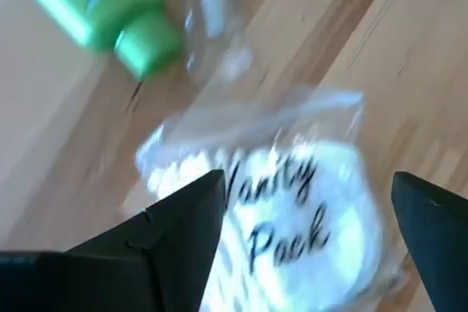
(1) How much jaw opening does the cap at <148, 44> require, in cm? Tell me briefly.
Solution: Maybe 2.4 cm.
(2) Along the viewing direction, how far away is the white crinkly pouch at <302, 260>, in cm? Tell me briefly.
Solution: Close to 12.7 cm.
